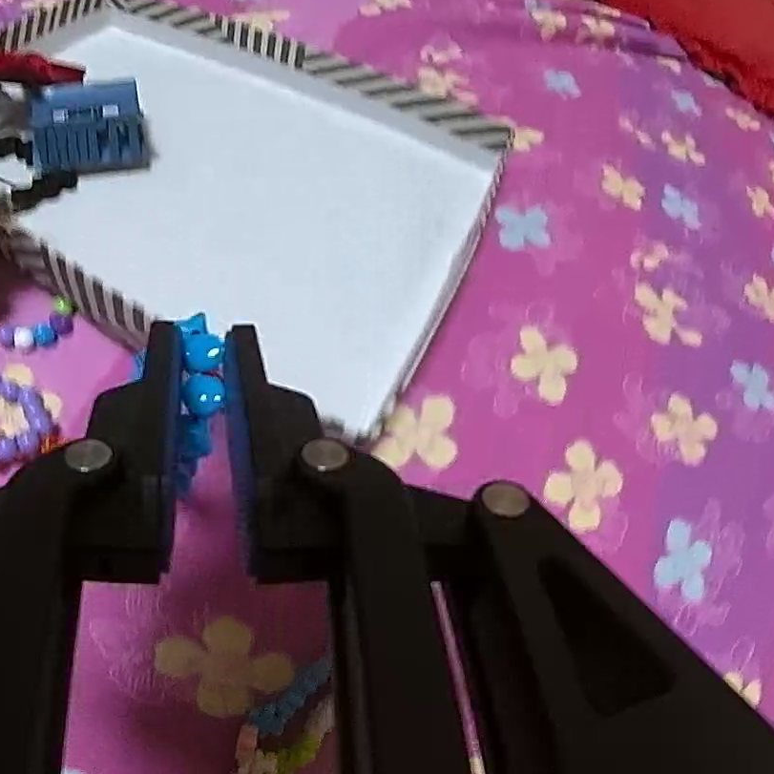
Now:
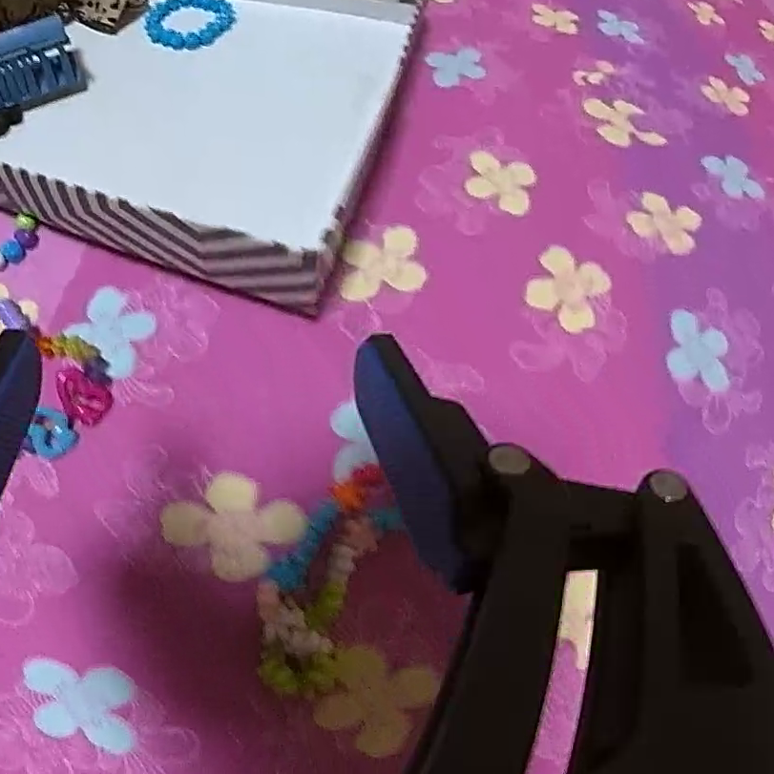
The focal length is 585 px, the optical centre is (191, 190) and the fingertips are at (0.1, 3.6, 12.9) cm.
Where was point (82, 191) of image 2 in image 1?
[119, 300]
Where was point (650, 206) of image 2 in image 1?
[675, 410]
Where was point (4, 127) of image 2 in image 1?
[56, 190]
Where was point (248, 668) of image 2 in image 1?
out of view
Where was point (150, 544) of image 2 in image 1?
[139, 669]
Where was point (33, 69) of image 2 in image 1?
[98, 133]
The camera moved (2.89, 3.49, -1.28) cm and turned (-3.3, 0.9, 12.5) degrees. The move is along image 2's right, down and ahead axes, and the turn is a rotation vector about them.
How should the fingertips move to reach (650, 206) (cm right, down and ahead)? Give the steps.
Same point in image 1: (675, 410)
Lens distortion: too large to triangulate
Depth ≈ 22.0 cm
Right of the camera ≈ 22.3 cm
Down from the camera ≈ 0.8 cm
From the fingertips = (right, down, depth) − fingertips = (22.3, 0.8, 22.0) − (0.1, 3.6, 12.9) = (22.2, -2.8, 9.1) cm
Is that point where the fingertips would close? no
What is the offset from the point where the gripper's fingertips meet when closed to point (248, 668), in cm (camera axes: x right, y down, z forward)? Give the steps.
Same point in image 1: out of view, so can't triangulate
Depth ≈ 13.6 cm
Right of the camera ≈ 1.8 cm
Down from the camera ≈ 14.8 cm
From the fingertips = (right, down, depth) − fingertips = (1.8, 14.8, 13.6) − (0.1, 3.6, 12.9) = (1.7, 11.2, 0.7) cm
Is that point where the fingertips would close? no
